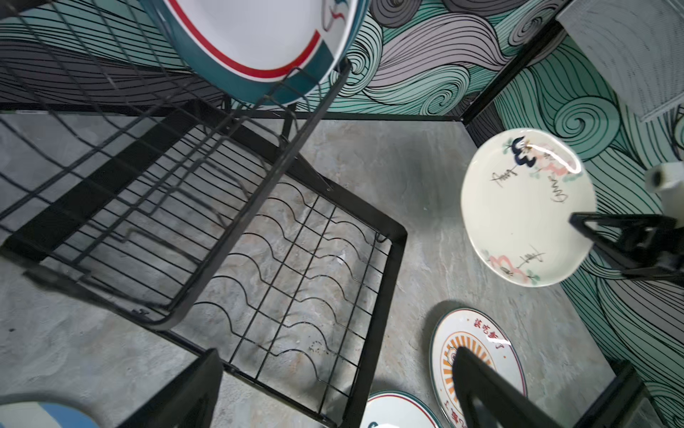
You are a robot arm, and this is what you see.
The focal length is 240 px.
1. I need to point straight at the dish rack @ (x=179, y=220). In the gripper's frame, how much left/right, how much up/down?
228 mm left, 71 mm down
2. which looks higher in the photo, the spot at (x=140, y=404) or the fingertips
the fingertips
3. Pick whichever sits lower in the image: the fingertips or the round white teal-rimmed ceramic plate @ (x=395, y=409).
the round white teal-rimmed ceramic plate @ (x=395, y=409)
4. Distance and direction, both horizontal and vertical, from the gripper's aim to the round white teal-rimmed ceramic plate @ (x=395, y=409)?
83 mm right, 290 mm down
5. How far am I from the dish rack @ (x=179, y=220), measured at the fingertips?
343 mm
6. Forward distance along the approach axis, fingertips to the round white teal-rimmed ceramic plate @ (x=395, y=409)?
126 mm
